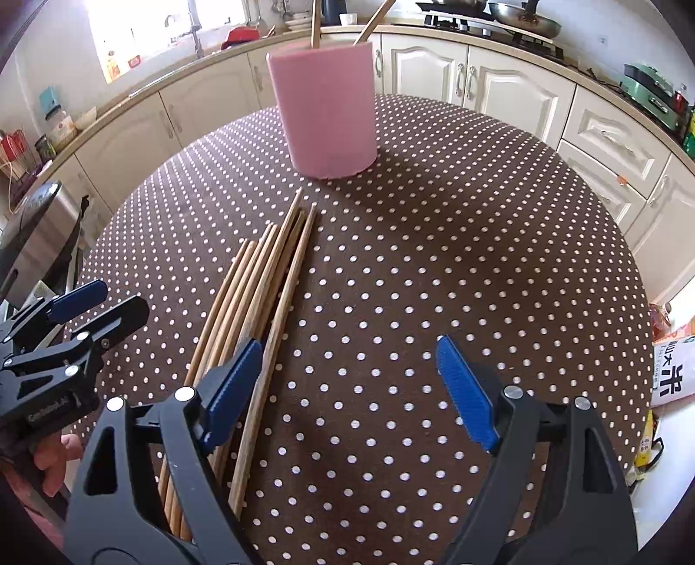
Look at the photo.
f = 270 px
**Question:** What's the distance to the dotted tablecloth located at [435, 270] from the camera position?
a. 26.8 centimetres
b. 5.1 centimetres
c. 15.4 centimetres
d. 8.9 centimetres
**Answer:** c

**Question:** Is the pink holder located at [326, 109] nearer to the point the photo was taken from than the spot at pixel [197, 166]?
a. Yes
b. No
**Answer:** a

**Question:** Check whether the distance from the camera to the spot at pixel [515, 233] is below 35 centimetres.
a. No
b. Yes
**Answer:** b

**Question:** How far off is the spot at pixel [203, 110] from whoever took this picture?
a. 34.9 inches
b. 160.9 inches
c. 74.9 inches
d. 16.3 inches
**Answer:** a

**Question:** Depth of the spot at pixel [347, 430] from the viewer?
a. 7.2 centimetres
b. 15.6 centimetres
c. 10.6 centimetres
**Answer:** c

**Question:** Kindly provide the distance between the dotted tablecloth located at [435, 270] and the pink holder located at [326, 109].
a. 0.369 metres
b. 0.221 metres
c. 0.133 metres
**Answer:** c

